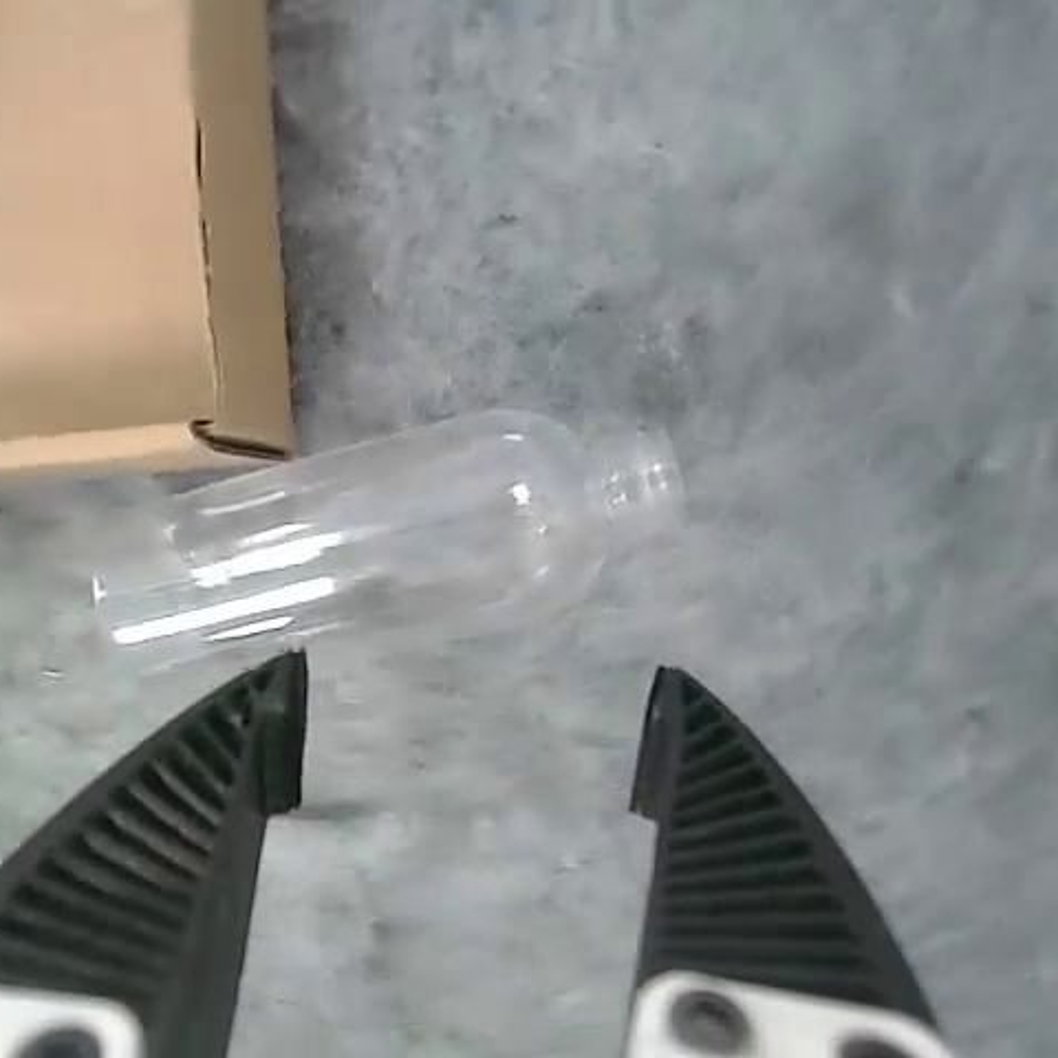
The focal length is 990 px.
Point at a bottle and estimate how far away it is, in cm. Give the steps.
Location: (461, 527)
Opposite edges: (96, 604), (679, 481)
Size in the image = sqrt((679 - 96)^2 + (604 - 481)^2) = 596 px
Physical size: about 13.6 cm
Distance = focal length * physical size / size in the image = 990 * 13.6 / 596 = 22.6 cm
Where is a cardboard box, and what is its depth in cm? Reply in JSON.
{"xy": [49, 247], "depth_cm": 24.1}
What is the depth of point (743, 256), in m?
0.21
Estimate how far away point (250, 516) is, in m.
0.23
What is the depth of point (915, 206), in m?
0.21
